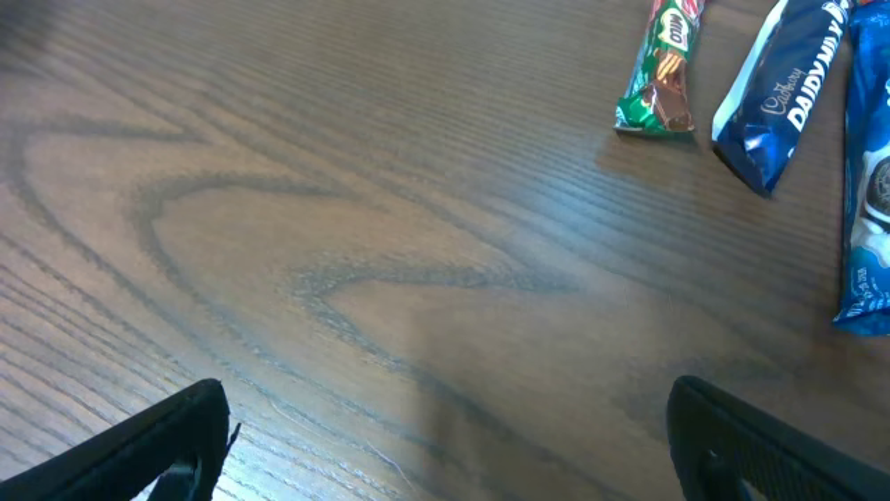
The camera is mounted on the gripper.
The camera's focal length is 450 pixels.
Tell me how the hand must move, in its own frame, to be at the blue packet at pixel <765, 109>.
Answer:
136 mm right, 46 mm up, 125 mm forward
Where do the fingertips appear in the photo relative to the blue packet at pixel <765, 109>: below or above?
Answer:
below
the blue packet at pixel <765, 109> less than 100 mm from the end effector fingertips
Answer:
no
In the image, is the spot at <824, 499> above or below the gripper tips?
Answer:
below
